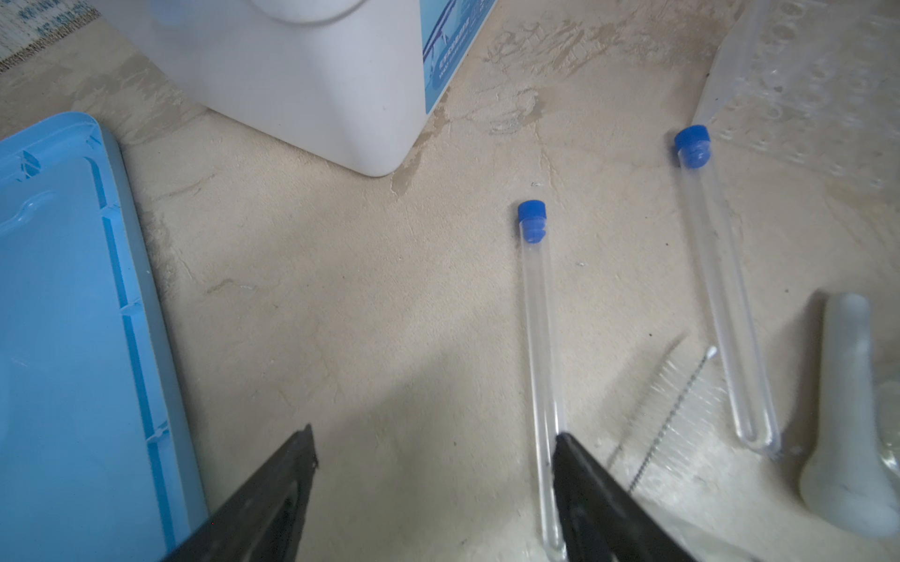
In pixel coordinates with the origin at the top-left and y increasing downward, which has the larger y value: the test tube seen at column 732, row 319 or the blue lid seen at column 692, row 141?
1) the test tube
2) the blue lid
1
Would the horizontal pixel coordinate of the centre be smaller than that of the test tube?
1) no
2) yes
2
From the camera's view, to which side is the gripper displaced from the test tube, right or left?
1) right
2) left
2
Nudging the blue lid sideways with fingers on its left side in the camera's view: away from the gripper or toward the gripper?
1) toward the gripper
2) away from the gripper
2
